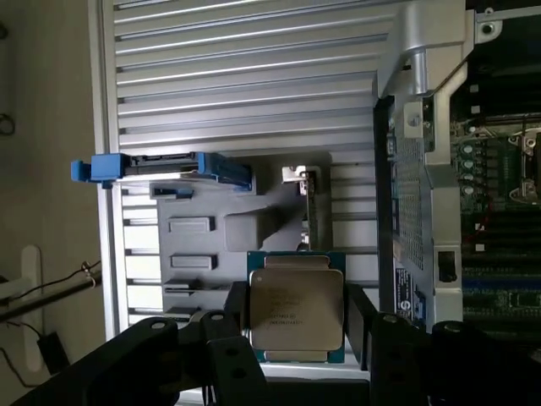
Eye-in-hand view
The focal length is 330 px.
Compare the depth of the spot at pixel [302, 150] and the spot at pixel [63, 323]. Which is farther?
The spot at pixel [63, 323]
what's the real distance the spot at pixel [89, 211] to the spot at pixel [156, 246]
About 1.175 metres
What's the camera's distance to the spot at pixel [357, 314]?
About 0.119 metres
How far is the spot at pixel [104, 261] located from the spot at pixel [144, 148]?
About 0.163 metres
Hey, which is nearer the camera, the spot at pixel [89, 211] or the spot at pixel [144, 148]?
The spot at pixel [144, 148]
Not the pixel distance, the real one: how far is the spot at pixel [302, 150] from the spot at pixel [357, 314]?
About 0.290 metres
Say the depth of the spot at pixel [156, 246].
About 0.432 metres
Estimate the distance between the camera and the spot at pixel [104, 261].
About 0.447 metres
